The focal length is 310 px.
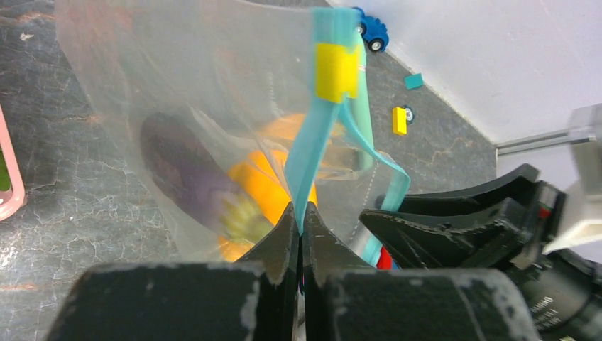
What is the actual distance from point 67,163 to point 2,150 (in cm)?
4.6

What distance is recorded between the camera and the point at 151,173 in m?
0.343

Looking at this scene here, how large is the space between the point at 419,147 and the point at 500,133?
1.108 ft

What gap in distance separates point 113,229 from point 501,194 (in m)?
0.351

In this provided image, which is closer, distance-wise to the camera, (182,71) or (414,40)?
(182,71)

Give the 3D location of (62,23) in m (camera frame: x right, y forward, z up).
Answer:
(-0.255, 0.318, 0.155)

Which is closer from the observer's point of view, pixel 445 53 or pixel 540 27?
pixel 540 27

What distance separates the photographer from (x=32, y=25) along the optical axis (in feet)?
0.995

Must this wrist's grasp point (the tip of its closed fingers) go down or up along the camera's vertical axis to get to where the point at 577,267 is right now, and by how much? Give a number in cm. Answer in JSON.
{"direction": "down", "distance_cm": 3.8}

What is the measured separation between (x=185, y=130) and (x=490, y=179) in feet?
2.451

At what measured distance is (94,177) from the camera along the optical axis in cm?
31.2

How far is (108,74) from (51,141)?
0.306 feet

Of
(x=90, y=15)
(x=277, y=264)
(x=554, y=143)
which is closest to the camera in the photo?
(x=277, y=264)

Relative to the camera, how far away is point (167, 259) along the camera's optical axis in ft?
1.108

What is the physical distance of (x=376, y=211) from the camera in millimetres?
247

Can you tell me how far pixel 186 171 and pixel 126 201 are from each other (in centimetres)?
6.8

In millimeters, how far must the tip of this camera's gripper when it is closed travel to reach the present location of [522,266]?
125

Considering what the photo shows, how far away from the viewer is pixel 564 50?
0.550m

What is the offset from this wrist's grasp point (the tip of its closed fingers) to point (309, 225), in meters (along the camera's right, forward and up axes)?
(0.003, -0.040, -0.001)

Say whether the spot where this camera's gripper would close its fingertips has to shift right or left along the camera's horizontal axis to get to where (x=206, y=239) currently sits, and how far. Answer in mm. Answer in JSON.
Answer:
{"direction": "left", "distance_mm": 115}

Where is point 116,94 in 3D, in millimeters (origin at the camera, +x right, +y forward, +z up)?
(-211, 338, 86)

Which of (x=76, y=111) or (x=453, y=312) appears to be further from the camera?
(x=76, y=111)

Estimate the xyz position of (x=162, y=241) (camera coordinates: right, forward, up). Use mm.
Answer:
(-158, 338, -78)

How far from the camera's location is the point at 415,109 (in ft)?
2.115

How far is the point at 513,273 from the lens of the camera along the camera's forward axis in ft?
0.564

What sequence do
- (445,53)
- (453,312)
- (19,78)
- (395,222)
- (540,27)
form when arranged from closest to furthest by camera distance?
(453,312)
(395,222)
(19,78)
(540,27)
(445,53)

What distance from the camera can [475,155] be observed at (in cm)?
76.0
